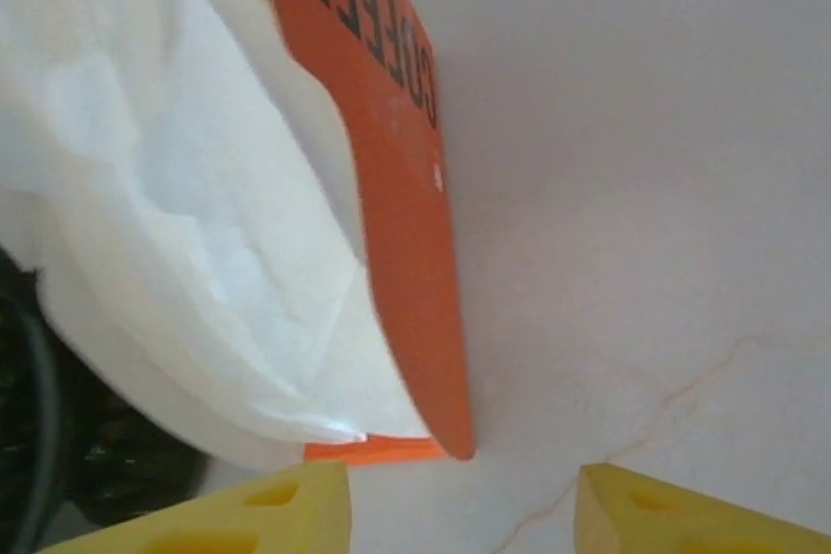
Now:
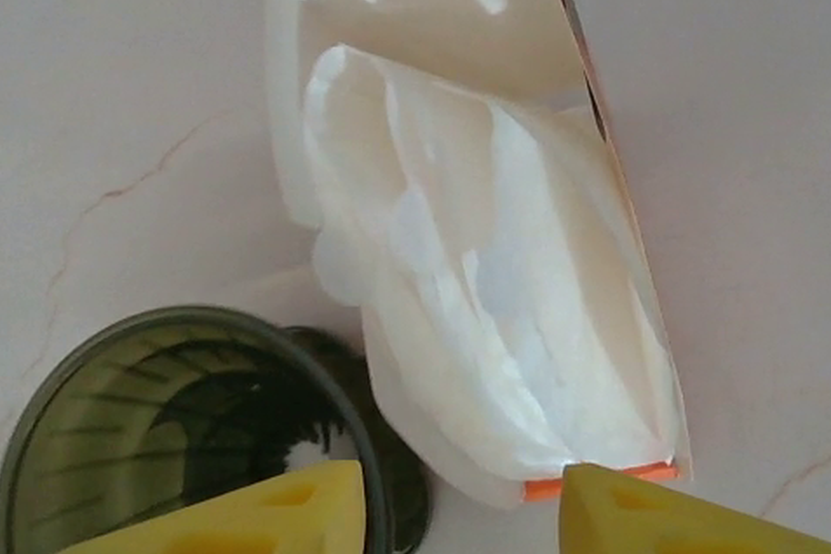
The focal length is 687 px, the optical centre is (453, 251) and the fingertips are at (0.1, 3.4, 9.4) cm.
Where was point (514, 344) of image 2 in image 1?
[219, 258]
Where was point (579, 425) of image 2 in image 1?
[329, 376]
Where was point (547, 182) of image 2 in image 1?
[241, 64]
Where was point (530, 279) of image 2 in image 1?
[226, 176]
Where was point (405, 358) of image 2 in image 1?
[93, 270]
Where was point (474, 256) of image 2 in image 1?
[150, 138]
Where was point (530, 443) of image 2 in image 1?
[271, 390]
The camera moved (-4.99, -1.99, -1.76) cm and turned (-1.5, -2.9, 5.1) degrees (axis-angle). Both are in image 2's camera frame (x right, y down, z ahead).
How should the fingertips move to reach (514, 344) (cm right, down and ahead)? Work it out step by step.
In image 1: (219, 258)
Lens distortion: small
Without the rotation = (219, 258) rotated by (1.5, 2.9, -5.1) degrees = (258, 259)
Shift in x = 258 - 514 = -256 px
Pixels from centre = 258 - 453 = -195 px
Depth = (focal length × move right - pixels from centre × move ahead) / shift = (687 × (-4.99) - (-195) × (-1.76)) / (-256) = (-3428.13 - 343.2) / (-256) = -3771.33 / (-256) = 14.7 cm
Right of the camera = (x - centre x) × depth / focal length = (514 - 453) × 14.7 / 687 = 1.3 cm
Down from the camera = (y - centre y) × depth / focal length = (344 - 251) × 14.7 / 687 = 2.0 cm
Offset = (right, down, depth) - fingertips = (1.3, 2.0, 14.7) - (0.1, 3.4, 9.4) = (1.2, -1.4, 5.3) cm
Between the fingers? no
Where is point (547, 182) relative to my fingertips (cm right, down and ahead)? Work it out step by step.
In image 1: (241, 64)
Lens distortion: small
Without the rotation = (241, 64) rotated by (1.5, 2.9, -5.1) degrees = (261, 65)
Shift in x = 261 - 547 = -286 px
Pixels from centre = 261 - 453 = -192 px
Depth = (focal length × move right - pixels from centre × move ahead) / shift = (687 × (-4.99) - (-192) × (-1.76)) / (-286) = (-3428.13 - 337.92) / (-286) = -3766.05 / (-286) = 13.2 cm
Right of the camera = (x - centre x) × depth / focal length = (547 - 453) × 13.2 / 687 = 1.8 cm
Down from the camera = (y - centre y) × depth / focal length = (182 - 251) × 13.2 / 687 = -1.3 cm
Offset = (right, down, depth) - fingertips = (1.8, -1.3, 13.2) - (0.1, 3.4, 9.4) = (1.7, -4.7, 3.8) cm
Between the fingers? no
